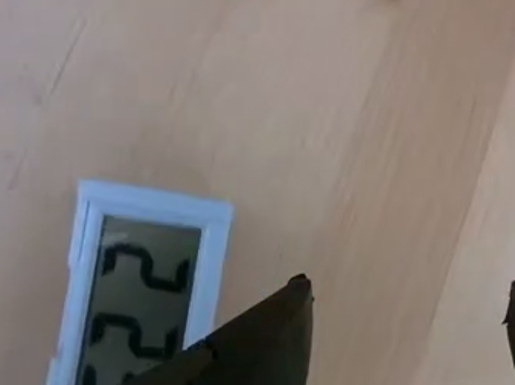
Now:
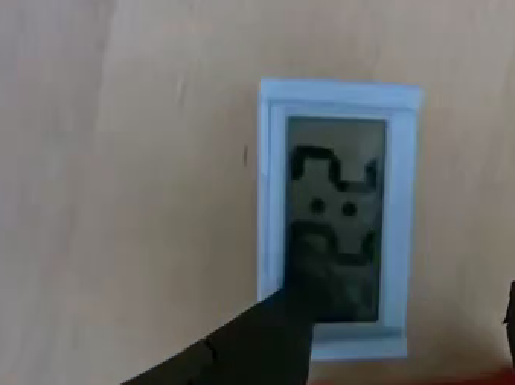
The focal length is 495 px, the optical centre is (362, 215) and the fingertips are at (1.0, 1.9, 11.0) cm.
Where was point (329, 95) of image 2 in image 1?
[148, 202]
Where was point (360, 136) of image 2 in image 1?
[175, 240]
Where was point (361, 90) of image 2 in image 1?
[179, 200]
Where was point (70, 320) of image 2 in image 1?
out of view
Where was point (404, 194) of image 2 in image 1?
[209, 296]
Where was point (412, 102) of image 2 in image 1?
[225, 216]
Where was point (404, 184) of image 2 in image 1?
[210, 288]
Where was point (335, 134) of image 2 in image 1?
[152, 236]
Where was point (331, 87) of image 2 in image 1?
[150, 195]
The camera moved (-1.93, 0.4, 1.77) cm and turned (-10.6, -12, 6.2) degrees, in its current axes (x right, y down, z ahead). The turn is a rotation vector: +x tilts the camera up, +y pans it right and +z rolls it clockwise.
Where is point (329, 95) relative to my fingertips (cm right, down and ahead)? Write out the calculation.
Same point in image 1: (148, 202)
Lens distortion: small
Without the rotation = (148, 202) rotated by (10.6, 12, -6.2) degrees = (255, 130)
Disparity in x = 255 − 329 = -74 px
Pixels from centre = 255 − 362 = -107 px
Depth = (focal length × move right − pixels from centre × move ahead) ÷ disparity = (495 × (-1.93) − (-107) × 1.77) ÷ (-74) = (-955.35 − (-189.39)) ÷ (-74) = -765.96 ÷ (-74) = 10.4 cm
Right of the camera = (x − centre x) × depth ÷ focal length = (329 − 362) × 10.4 ÷ 495 = -0.7 cm
Down from the camera = (y − centre y) × depth ÷ focal length = (95 − 215) × 10.4 ÷ 495 = -2.5 cm
Offset = (right, down, depth) − fingertips = (-0.7, -2.5, 10.4) − (1.0, 1.9, 11.0) = (-1.7, -4.4, -0.6) cm
Between the fingers? no
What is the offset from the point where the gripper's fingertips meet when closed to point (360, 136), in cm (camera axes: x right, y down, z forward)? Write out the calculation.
Same point in image 1: (175, 240)
Lens distortion: small
Without the rotation = (175, 240) rotated by (10.6, 12, -6.2) degrees = (285, 163)
Disparity in x = 285 − 360 = -75 px
Pixels from centre = 285 − 362 = -77 px
Depth = (focal length × move right − pixels from centre × move ahead) ÷ disparity = (495 × (-1.93) − (-77) × 1.77) ÷ (-75) = (-955.35 − (-136.29)) ÷ (-75) = -819.06 ÷ (-75) = 10.9 cm
Right of the camera = (x − centre x) × depth ÷ focal length = (360 − 362) × 10.9 ÷ 495 = 0.0 cm
Down from the camera = (y − centre y) × depth ÷ focal length = (136 − 215) × 10.9 ÷ 495 = -1.7 cm
Offset = (right, down, depth) − fingertips = (0.0, -1.7, 10.9) − (1.0, 1.9, 11.0) = (-1.0, -3.6, -0.1) cm
Between the fingers? no
